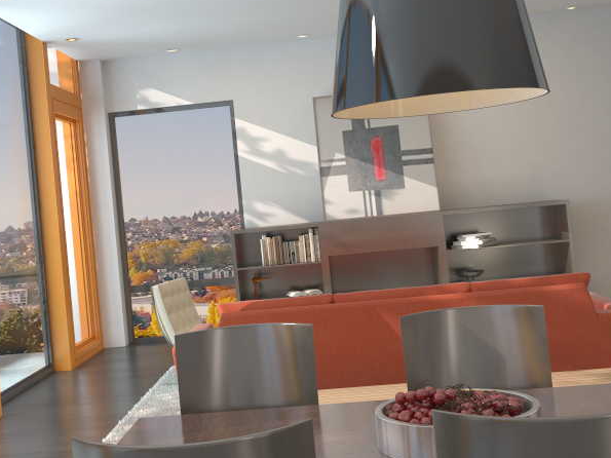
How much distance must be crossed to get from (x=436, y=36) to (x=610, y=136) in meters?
8.21

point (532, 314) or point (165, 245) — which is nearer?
point (532, 314)

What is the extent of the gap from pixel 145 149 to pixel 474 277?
381cm

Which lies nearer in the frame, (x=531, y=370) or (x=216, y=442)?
(x=216, y=442)

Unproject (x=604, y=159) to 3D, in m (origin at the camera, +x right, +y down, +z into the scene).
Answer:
(3.15, -0.74, 9.83)

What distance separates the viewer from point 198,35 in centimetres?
900

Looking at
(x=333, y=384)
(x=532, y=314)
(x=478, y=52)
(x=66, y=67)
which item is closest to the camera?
(x=478, y=52)

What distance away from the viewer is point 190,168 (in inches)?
394

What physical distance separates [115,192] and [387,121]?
10.1 ft

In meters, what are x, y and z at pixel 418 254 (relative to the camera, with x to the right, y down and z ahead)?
(1.13, 0.25, 9.24)

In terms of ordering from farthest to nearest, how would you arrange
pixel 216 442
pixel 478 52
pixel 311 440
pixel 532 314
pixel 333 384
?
pixel 333 384 → pixel 532 314 → pixel 478 52 → pixel 311 440 → pixel 216 442

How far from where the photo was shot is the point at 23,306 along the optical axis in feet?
26.1

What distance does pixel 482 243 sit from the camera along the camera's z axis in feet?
30.1

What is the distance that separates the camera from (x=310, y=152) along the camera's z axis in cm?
990

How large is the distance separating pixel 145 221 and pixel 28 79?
7.31 ft

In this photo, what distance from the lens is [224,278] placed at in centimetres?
1002

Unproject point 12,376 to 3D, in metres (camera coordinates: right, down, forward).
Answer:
(-2.45, 1.24, 7.55)

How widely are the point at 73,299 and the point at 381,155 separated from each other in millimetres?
3525

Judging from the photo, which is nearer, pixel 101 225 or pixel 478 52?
pixel 478 52

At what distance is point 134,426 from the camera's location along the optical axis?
2927mm

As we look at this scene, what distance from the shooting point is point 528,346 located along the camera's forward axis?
123 inches

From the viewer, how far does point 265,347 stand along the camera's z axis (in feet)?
10.5

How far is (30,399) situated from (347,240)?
11.6ft
